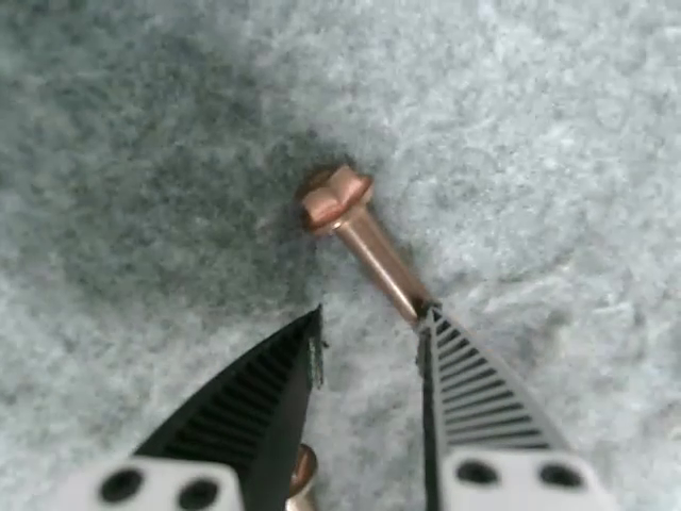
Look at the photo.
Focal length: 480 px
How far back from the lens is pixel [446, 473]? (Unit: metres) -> about 0.074m
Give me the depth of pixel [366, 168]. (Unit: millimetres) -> about 115mm
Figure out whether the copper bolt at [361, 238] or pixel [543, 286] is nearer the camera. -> the copper bolt at [361, 238]
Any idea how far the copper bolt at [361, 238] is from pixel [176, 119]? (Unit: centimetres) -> about 4.8cm
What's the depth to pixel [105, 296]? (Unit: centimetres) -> about 10.7cm
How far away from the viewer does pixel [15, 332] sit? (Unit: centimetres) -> about 10.4cm
